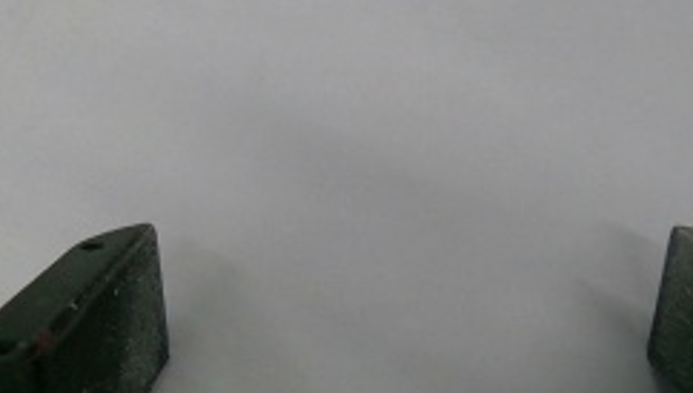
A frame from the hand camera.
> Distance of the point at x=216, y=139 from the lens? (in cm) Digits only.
15.4
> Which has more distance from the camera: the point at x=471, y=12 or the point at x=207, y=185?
point at x=471, y=12
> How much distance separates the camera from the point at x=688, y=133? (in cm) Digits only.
15.5
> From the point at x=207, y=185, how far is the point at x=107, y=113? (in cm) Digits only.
3.3
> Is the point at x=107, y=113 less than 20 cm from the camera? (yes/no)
Yes.
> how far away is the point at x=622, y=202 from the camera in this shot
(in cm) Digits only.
14.7
